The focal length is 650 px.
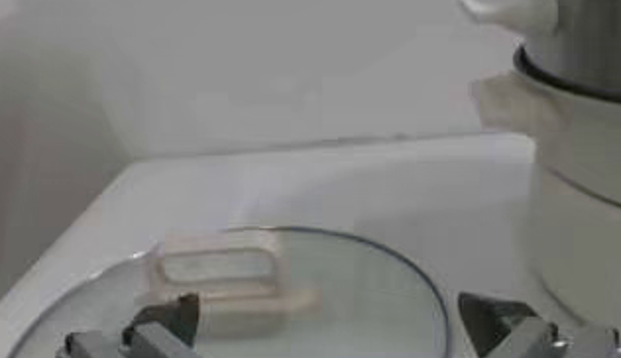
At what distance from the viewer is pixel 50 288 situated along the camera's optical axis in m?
0.50

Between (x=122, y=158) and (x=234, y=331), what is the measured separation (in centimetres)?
41.6

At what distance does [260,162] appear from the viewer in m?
0.72

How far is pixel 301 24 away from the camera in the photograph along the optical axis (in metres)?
0.70

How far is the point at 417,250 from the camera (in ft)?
1.64

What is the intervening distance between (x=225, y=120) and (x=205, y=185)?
0.11 metres

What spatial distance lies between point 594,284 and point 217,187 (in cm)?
39.8

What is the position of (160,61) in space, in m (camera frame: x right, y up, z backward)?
(-0.171, 0.133, -0.725)

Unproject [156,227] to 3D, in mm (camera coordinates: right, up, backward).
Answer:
(-140, -43, -584)

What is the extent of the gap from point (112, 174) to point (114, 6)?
0.660ft

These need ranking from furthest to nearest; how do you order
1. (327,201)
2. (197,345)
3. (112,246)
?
(327,201)
(112,246)
(197,345)

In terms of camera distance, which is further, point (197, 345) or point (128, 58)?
point (128, 58)

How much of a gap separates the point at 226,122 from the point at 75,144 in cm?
18.8

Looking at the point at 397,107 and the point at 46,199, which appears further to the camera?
the point at 46,199

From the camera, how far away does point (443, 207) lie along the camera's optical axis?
56.7cm

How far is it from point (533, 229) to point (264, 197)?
0.907 feet

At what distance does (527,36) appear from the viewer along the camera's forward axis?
14.78 inches

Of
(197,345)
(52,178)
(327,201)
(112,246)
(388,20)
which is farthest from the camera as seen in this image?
(52,178)

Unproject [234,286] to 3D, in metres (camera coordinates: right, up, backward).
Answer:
(-0.047, -0.066, -0.400)

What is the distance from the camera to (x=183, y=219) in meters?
0.60

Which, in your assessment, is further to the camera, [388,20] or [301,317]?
[388,20]

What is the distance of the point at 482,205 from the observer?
56.3cm

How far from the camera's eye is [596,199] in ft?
1.14
